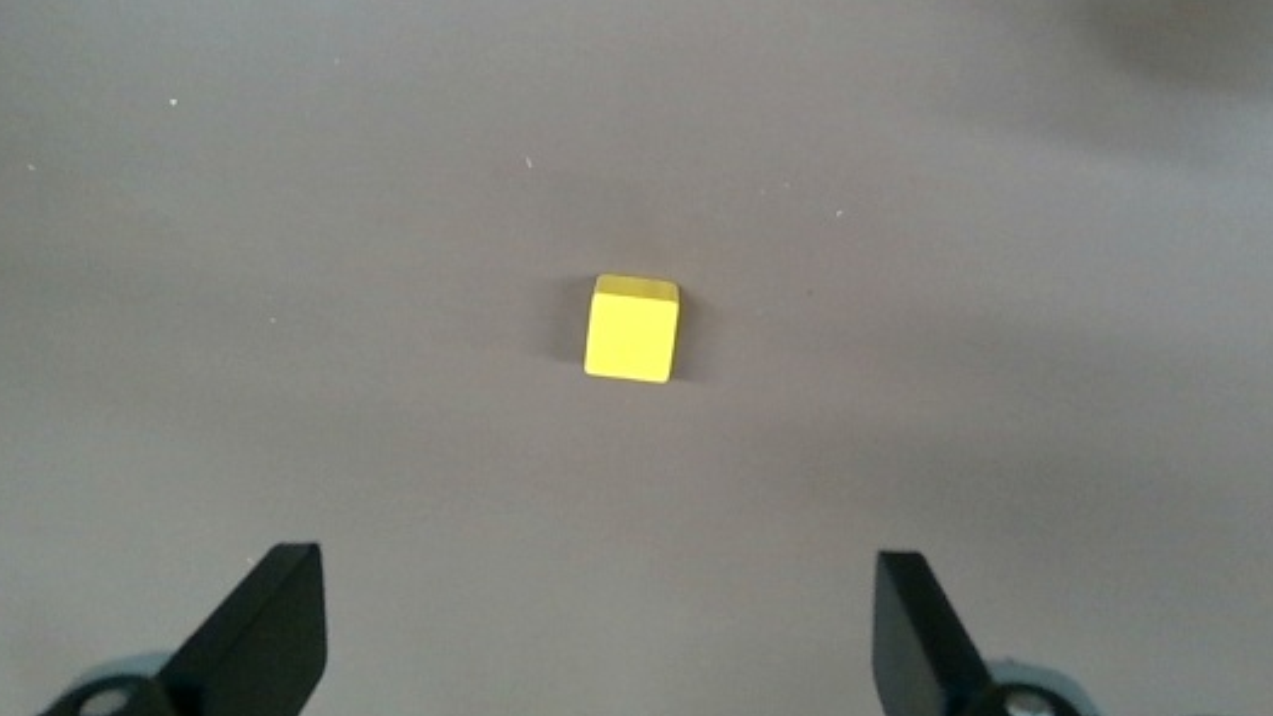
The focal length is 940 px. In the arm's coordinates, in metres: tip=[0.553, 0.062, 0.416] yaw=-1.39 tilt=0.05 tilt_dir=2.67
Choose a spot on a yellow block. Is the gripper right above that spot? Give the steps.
Yellow block: at (634, 311)
Going straight down, the gripper lands at: (668, 220)
Error right in the picture ≈ -0.019 m
Error up in the picture ≈ -0.045 m
Picture right, in the arm's axes = (cos(yaw), sin(yaw)) = (cos(-1.39), sin(-1.39)) = (0.180, -0.984)
Picture up, in the arm's axes = (-sin(yaw), cos(yaw)) = (0.984, 0.180)
Move = error right · picture right + error up · picture up = -0.019 · (0.180, -0.984) + (-0.045) · (0.984, 0.180) = (-0.048, 0.011) m
Target = tip + move = (0.553, 0.062) + (-0.048, 0.011) = (0.505, 0.073) m
Distance to move = √((-0.048)² + 0.011²) = 0.049 m
Lined up (within 0.02 m)? 0.049 ≥ 0.02, so no
